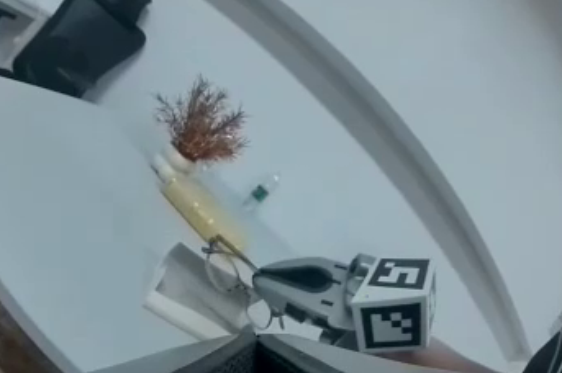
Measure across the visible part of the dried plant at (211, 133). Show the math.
Real size ≈ 18.3 cm
Endpoints: (187, 93), (227, 159)
Size in the image = sqrt((227 - 187)^2 + (159 - 93)^2) = 77 px
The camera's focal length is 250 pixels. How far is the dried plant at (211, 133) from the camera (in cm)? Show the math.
Depth = focal length * real size / size in the image = 250 * 18.3 / 77 = 59.4 cm
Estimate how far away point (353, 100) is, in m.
1.006
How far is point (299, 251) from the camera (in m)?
1.150
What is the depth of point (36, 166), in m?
0.275
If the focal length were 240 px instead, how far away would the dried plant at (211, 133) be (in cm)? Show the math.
Depth = focal length * real size / size in the image = 240 * 18.3 / 77 = 57.0 cm
